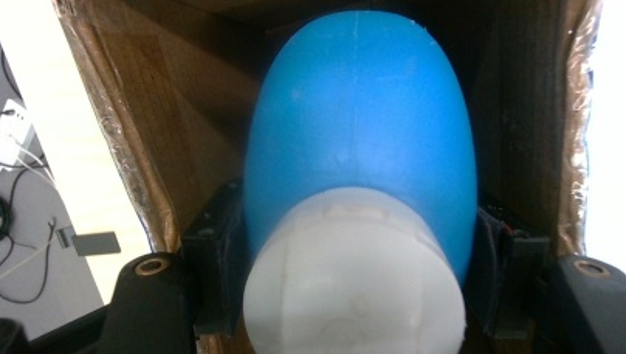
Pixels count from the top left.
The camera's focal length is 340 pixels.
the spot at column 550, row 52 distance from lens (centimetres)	6
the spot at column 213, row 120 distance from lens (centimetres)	12
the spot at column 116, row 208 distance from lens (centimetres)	30
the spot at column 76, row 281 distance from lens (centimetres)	116
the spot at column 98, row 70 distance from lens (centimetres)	7
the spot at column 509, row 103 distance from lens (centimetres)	9
